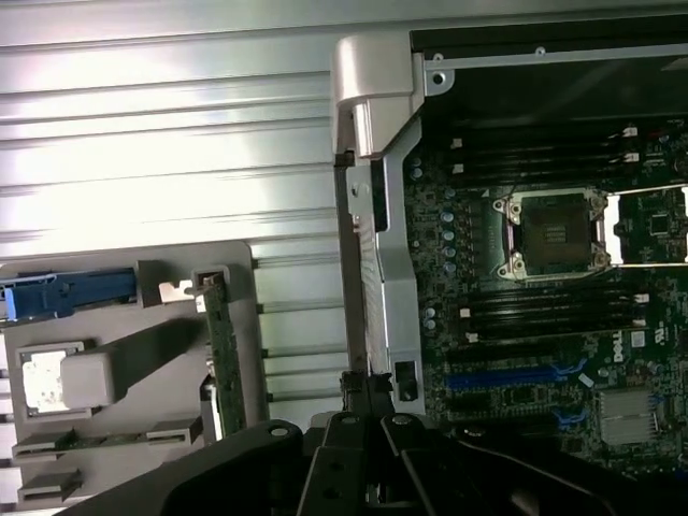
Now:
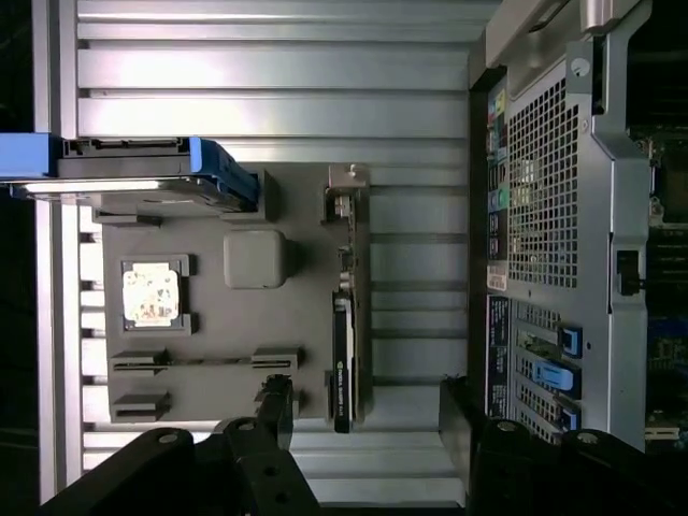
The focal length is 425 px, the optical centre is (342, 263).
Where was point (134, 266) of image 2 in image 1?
[33, 356]
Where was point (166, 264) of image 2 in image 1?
[62, 353]
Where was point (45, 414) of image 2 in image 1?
out of view
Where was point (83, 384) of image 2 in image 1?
[0, 467]
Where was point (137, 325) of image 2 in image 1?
[40, 411]
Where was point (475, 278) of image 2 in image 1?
[354, 344]
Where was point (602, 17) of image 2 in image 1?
[369, 148]
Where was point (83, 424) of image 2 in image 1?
[3, 505]
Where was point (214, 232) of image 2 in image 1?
[109, 316]
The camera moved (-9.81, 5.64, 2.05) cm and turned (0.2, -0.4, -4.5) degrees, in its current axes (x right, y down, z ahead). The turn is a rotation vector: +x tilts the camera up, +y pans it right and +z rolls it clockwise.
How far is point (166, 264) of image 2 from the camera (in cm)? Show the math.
In image 1: (62, 353)
Lens distortion: small
Without the rotation = (62, 353) rotated by (-0.2, 0.4, 4.5) degrees = (60, 332)
Disparity in x = 60 - 166 = -106 px
Pixels from centre = 60 - 342 = -282 px
Depth = (focal length · move right - pixels from centre · move ahead) / disparity = (425 · (-9.81) - (-282) · 2.05) / (-106) = (-4169.25 - (-578.1)) / (-106) = -3591.15 / (-106) = 33.9 cm
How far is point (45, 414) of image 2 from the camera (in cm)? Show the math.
In image 1: out of view, so can't triangulate
Depth by eye ≈ 35.2 cm
